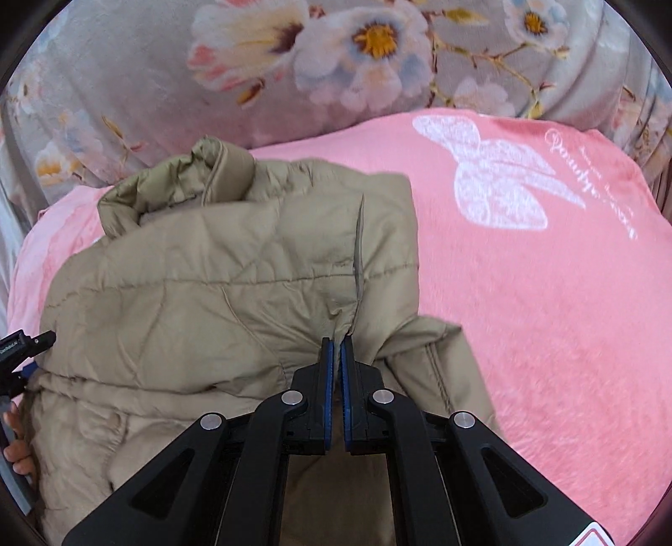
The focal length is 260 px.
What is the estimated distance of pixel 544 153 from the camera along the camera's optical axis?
0.303m

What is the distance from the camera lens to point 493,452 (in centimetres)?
4.9

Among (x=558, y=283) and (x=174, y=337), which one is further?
(x=558, y=283)

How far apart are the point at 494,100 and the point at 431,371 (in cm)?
48.9

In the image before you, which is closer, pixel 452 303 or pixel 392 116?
pixel 452 303

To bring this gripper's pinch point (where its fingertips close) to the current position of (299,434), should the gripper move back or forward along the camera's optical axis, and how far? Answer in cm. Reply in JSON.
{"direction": "back", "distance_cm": 6.5}

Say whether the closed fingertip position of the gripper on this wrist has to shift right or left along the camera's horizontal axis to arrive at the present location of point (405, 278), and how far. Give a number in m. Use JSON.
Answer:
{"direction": "right", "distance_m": 0.035}

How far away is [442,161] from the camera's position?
0.278 metres

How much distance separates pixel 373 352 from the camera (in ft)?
0.388

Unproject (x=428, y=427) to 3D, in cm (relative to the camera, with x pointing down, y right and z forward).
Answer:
(4.4, 2.7, 6.7)

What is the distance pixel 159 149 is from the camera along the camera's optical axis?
36.2 centimetres

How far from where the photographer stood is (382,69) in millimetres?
291

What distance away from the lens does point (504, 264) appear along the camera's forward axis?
7.04 inches

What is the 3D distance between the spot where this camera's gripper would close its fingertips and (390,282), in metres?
0.045

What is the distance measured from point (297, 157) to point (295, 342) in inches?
10.93

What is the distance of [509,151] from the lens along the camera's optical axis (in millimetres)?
292

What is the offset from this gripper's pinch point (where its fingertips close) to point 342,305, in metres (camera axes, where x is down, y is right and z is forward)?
(-0.024, 0.001, 0.008)

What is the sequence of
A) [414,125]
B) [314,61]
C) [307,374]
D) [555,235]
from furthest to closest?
[414,125] → [314,61] → [555,235] → [307,374]

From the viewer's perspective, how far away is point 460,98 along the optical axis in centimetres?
34.0

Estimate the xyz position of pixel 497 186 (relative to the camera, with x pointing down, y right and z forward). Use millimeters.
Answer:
(-108, 181, 240)

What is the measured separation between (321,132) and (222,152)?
25.7 centimetres

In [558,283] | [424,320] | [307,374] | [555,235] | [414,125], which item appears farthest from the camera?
[414,125]

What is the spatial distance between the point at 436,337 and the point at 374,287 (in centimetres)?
4.1

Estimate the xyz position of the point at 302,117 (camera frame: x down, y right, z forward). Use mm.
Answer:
(-263, -57, 355)

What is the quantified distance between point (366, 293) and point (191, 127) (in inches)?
16.60

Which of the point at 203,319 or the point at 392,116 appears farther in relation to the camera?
the point at 392,116

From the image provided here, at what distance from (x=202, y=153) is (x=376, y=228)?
238mm
